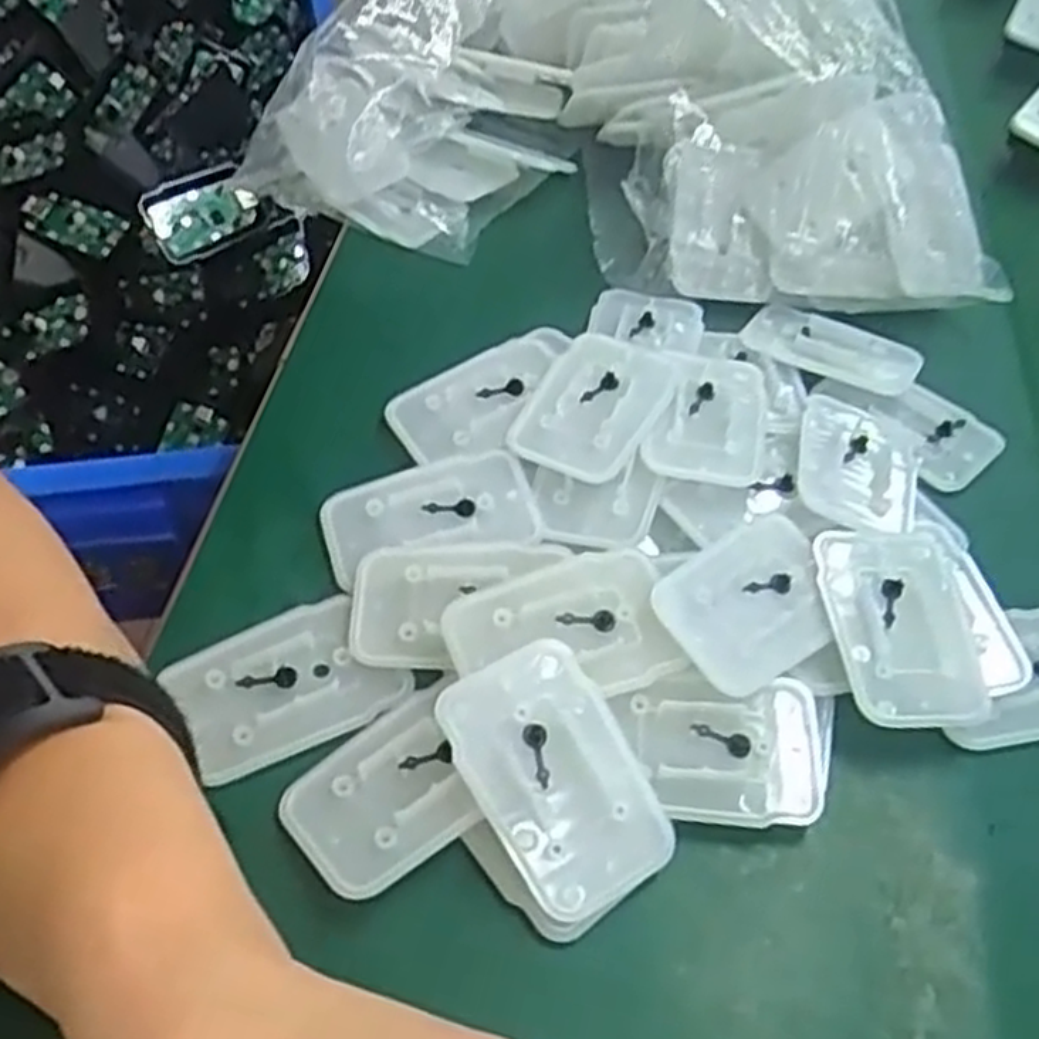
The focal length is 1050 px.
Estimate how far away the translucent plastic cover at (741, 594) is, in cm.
32.3
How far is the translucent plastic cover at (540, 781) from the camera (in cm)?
28.7
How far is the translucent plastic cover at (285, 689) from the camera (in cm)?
31.0
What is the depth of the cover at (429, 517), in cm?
34.8
